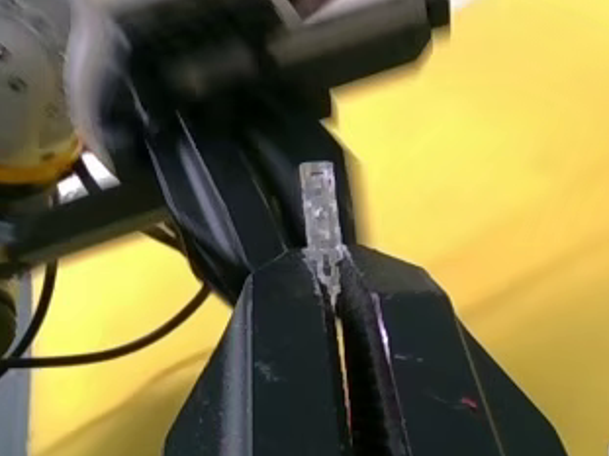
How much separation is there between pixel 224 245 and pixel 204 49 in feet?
0.164

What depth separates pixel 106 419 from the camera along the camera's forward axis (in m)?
0.399

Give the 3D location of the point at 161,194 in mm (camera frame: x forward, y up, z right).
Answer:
(160, 7, -30)

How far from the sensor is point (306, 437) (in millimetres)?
61

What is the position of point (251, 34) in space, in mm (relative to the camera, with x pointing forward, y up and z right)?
(165, 42, -12)

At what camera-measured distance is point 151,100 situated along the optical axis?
0.519 feet

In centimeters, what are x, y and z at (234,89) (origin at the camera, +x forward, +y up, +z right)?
(16.4, 3.0, -1.5)

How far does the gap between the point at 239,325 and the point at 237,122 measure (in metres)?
0.095

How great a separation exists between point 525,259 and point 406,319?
0.921 ft

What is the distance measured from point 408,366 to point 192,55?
0.357 ft

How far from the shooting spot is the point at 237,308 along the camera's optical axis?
7.6 cm

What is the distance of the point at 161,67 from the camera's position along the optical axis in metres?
0.158

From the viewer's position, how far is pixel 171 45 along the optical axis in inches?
6.29

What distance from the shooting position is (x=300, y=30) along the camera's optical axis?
6.61 inches

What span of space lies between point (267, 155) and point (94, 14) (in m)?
0.052

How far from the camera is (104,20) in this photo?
0.162 metres

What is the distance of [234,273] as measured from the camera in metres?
0.131

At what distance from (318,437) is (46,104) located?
226mm
